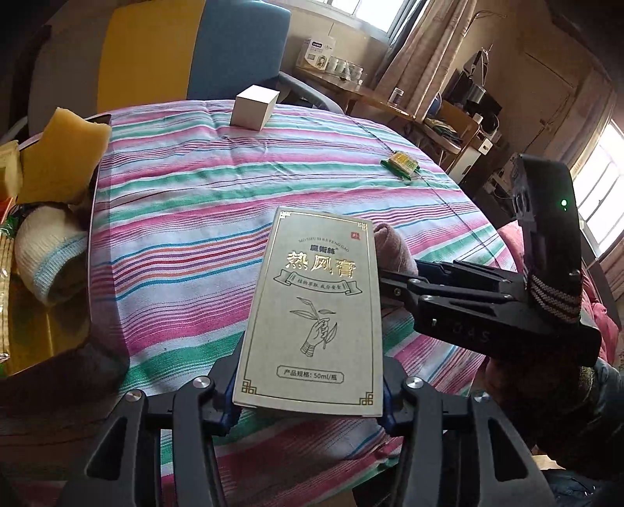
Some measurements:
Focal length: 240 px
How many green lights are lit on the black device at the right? There is one green light lit.
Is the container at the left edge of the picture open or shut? The container is open.
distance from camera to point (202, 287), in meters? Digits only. 0.146
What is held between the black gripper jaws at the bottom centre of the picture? a pale box with Chinese writing
